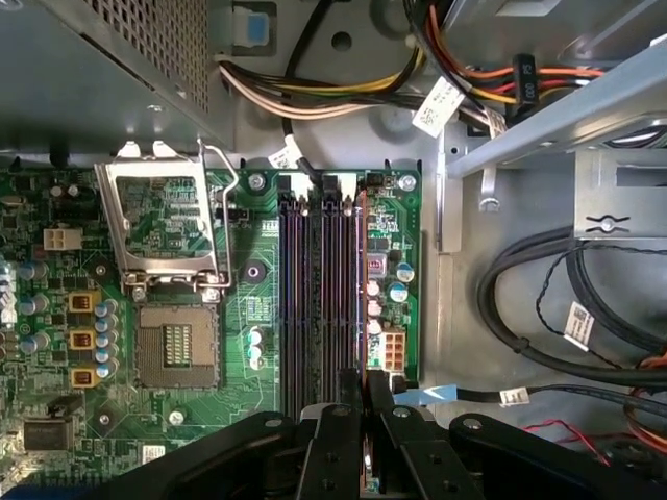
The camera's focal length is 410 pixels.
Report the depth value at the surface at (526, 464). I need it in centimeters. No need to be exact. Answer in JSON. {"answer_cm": 9}
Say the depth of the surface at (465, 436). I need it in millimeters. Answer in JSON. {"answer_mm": 100}
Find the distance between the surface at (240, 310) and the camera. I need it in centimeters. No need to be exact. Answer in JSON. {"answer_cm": 20}
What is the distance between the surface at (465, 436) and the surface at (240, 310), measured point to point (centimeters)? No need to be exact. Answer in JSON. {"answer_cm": 13}
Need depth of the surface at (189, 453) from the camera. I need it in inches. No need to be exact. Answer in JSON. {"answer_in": 3}
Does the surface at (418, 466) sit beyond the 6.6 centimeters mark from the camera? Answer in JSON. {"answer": true}
